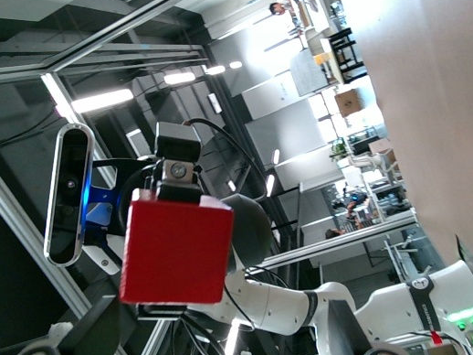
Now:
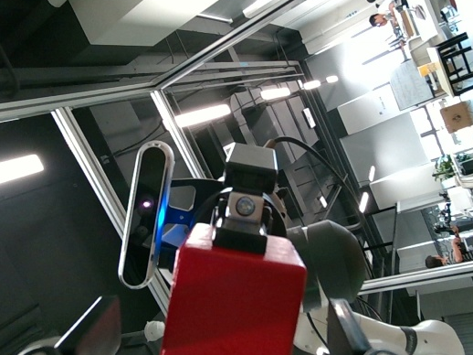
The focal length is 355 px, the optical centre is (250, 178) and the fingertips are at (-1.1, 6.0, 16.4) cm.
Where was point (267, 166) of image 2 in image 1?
[191, 138]
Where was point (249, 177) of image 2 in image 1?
[178, 147]
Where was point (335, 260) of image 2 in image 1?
[246, 226]
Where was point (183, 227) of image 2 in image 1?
[106, 205]
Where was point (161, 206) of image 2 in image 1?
[85, 185]
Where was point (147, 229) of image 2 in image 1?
[72, 208]
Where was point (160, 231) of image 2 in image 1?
[85, 209]
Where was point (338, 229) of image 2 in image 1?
[247, 200]
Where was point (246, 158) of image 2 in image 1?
[173, 133]
